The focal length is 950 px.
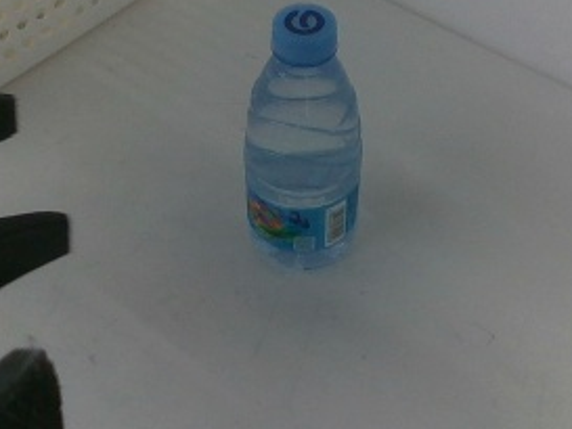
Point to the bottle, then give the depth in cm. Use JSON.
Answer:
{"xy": [306, 149], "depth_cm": 47.8}

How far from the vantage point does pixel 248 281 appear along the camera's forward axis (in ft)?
1.87

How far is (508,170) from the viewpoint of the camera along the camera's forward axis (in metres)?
0.63

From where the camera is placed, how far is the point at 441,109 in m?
0.67

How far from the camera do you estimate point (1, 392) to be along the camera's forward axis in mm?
103

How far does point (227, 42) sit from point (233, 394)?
29.5 centimetres

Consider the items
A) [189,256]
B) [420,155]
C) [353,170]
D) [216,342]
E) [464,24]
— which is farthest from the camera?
[464,24]

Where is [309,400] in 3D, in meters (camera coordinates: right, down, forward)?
(0.013, 0.101, 0.520)

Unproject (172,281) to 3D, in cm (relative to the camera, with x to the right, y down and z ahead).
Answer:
(-6.7, 4.0, 56.9)

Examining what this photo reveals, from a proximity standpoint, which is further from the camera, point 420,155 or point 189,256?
point 420,155

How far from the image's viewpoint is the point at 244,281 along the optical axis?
0.57m

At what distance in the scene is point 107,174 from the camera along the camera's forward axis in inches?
24.50

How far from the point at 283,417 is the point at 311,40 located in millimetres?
204

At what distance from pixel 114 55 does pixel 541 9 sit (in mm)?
308

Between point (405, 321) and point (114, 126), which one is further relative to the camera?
point (114, 126)

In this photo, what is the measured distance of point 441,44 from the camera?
71.6cm

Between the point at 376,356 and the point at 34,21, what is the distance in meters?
0.33

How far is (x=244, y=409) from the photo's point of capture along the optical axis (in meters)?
0.52
